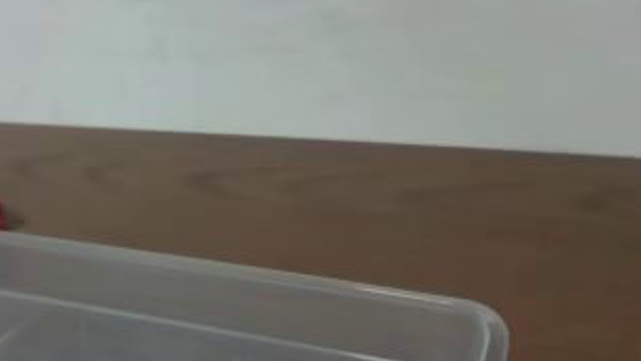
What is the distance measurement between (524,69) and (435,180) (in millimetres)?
117

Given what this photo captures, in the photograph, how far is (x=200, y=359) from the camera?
0.304 meters

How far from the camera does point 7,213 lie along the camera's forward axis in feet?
1.858

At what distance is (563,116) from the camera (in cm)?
55.8

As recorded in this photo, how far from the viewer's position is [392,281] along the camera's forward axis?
431mm

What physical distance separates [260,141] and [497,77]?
237 mm

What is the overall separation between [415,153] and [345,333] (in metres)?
0.362

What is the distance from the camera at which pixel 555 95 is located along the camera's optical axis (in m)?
0.552

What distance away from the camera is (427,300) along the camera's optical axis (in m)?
0.249

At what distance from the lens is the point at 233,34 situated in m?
0.633

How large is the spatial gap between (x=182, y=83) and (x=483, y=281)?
38.4 cm

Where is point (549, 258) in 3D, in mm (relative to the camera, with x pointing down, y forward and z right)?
(53, 437, 154)

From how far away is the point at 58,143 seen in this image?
70.3 centimetres

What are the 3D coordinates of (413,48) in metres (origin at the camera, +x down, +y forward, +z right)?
(-0.112, 0.578, 0.080)

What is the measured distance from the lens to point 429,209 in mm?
515

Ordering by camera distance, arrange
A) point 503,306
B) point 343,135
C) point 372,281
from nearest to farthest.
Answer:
point 503,306 < point 372,281 < point 343,135

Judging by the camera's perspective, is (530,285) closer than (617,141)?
Yes

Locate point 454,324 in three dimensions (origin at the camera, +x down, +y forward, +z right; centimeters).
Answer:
(5.5, 24.7, 5.1)

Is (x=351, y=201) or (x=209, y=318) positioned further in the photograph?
(x=351, y=201)

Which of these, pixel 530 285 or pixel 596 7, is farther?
pixel 596 7

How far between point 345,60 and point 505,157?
0.547 feet

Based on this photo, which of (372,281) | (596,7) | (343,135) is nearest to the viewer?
(372,281)

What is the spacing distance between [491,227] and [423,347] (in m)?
0.241
